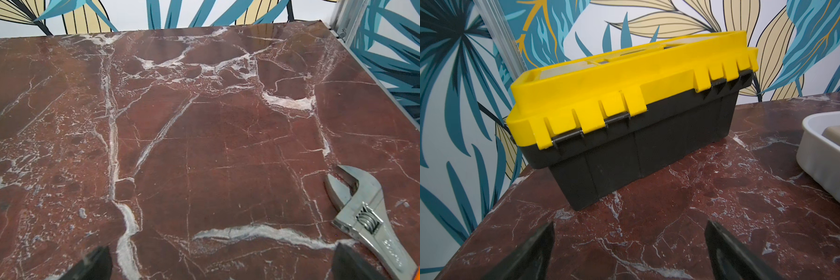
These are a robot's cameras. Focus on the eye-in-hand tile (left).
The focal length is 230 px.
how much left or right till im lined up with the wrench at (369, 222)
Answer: 11.5 cm to the right
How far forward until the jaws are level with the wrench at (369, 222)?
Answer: 6.7 cm
